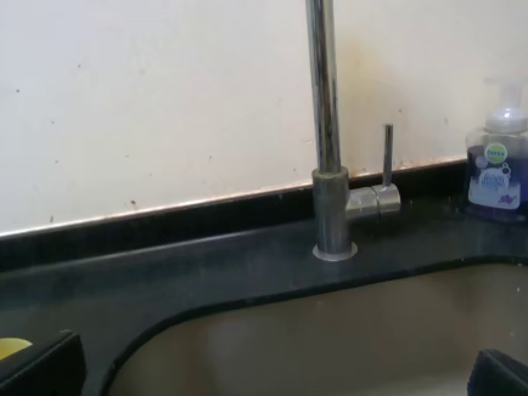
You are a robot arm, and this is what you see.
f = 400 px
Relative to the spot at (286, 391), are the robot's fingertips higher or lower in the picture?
higher

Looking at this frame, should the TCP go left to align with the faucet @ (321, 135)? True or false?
false

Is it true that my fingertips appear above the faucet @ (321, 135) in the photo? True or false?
false

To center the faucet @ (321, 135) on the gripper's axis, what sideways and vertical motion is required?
right by 3.9 cm, down by 3.8 cm

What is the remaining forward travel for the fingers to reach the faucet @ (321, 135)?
31.9 cm

